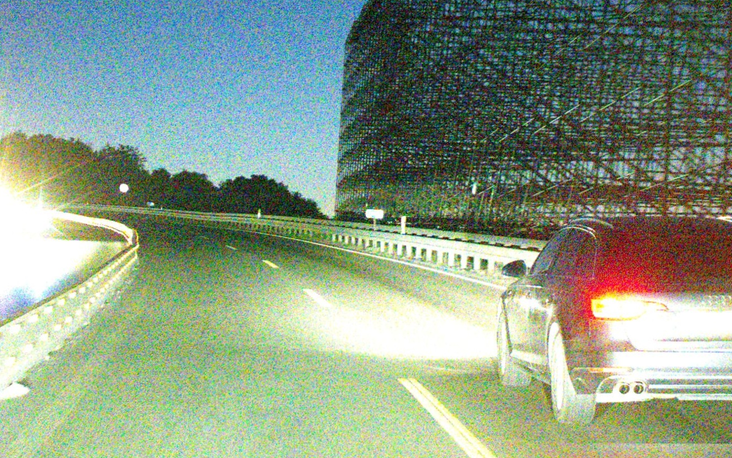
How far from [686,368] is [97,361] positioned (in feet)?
26.9

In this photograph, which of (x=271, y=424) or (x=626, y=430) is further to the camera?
(x=271, y=424)

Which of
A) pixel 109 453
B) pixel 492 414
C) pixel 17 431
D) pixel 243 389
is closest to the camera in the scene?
pixel 109 453

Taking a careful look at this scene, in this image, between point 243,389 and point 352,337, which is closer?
point 243,389

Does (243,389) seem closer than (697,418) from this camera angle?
No

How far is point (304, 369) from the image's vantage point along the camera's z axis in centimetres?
1770

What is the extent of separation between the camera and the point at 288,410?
14.1 meters

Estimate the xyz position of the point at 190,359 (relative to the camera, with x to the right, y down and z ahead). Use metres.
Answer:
(-1.70, 1.26, 18.47)

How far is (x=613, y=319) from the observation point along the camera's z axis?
11.7 meters

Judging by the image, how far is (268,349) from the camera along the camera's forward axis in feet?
65.5

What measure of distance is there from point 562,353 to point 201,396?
10.2 feet

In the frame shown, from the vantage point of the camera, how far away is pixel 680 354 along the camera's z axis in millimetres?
11442

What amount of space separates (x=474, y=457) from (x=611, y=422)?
3.25 ft

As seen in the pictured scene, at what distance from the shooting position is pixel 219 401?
579 inches

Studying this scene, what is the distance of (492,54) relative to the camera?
76455 mm

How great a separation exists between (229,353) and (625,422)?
311 inches

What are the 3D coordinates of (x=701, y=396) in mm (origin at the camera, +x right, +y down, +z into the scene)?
(1978, 982, 11353)

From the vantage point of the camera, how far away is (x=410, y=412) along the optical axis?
14.2m

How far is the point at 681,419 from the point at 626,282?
0.87 metres

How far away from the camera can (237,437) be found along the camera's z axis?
12415 mm

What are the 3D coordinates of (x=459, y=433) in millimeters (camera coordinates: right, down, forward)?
(624, 1357, 12803)

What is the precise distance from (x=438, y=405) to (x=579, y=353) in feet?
6.85

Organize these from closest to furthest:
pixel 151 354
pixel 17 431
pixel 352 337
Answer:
1. pixel 17 431
2. pixel 151 354
3. pixel 352 337
